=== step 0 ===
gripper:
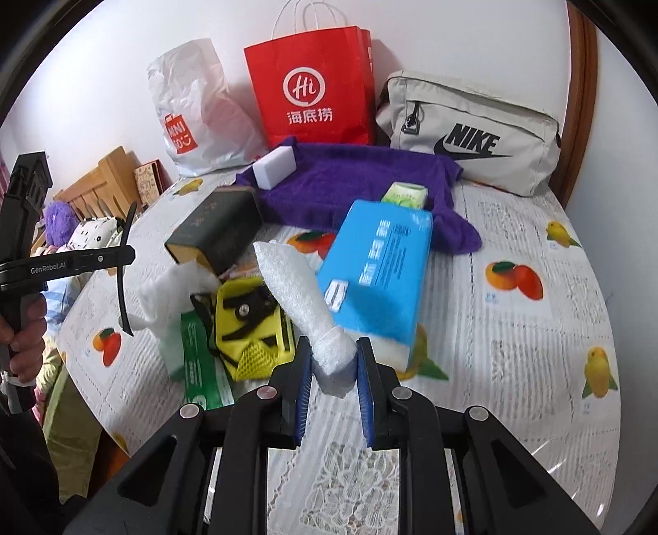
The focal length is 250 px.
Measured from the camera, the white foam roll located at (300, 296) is 11.7 cm away.
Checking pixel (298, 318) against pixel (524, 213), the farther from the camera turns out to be pixel (524, 213).
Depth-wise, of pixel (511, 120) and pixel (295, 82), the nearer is pixel (511, 120).
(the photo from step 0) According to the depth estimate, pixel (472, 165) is 35.7 cm from the camera.
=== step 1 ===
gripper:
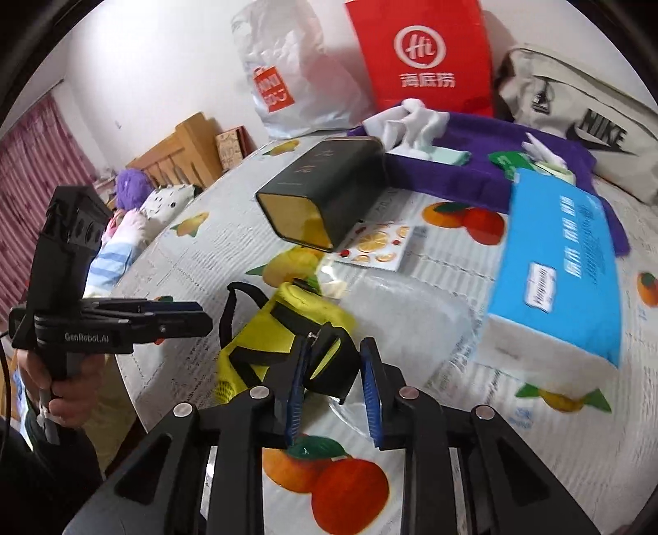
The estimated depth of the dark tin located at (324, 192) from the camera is 19.2 cm.
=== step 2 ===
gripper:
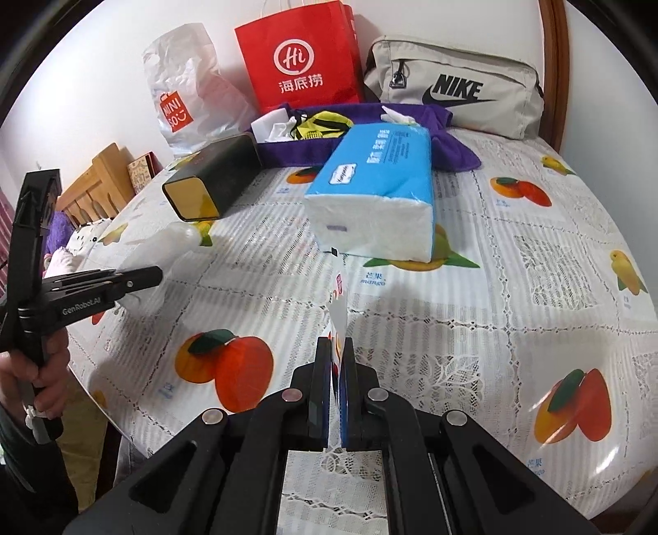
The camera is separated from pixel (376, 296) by 16.9 cm.
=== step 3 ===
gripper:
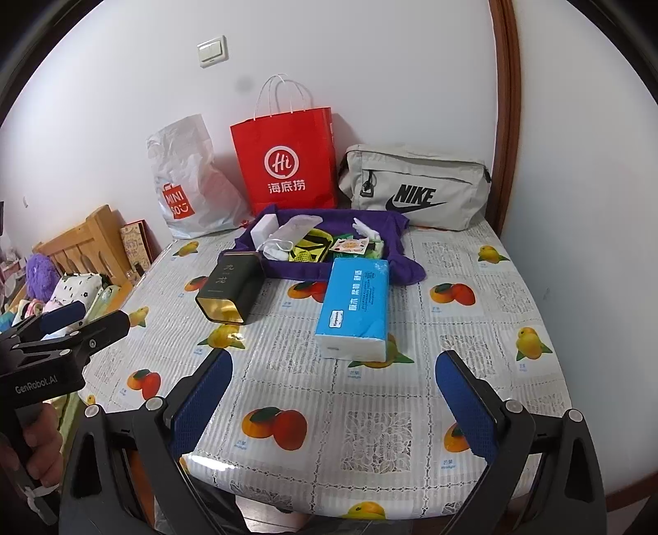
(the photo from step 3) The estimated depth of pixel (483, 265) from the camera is 45.2 cm.
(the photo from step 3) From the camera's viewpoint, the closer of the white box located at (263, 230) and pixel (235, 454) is pixel (235, 454).
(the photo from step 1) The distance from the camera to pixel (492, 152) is 27.2 cm.
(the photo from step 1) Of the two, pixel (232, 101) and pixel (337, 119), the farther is pixel (232, 101).
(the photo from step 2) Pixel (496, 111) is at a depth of 30.9 cm.
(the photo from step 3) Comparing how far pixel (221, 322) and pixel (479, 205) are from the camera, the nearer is pixel (221, 322).
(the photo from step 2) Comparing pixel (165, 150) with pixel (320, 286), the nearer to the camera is pixel (320, 286).
